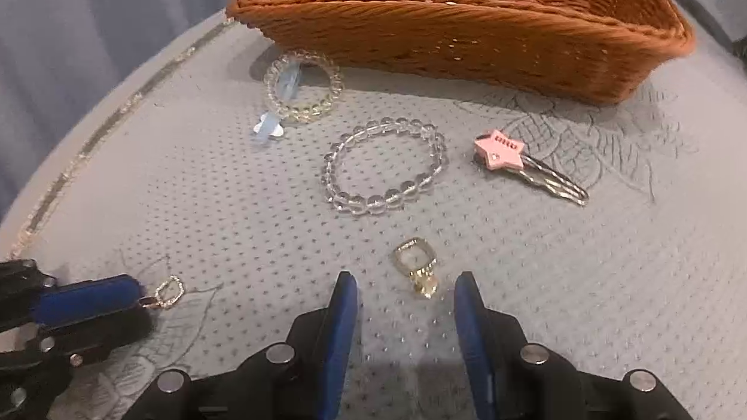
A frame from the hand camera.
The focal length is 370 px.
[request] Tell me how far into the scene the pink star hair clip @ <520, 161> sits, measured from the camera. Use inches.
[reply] 6.1
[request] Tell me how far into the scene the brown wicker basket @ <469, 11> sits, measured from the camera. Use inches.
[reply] 6.0
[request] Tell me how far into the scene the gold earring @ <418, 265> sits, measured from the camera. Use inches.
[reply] 5.4
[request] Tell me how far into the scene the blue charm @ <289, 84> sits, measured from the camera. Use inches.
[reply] 8.5
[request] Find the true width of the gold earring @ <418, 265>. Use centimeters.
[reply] 1.4
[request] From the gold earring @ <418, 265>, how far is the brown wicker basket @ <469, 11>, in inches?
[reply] 4.5
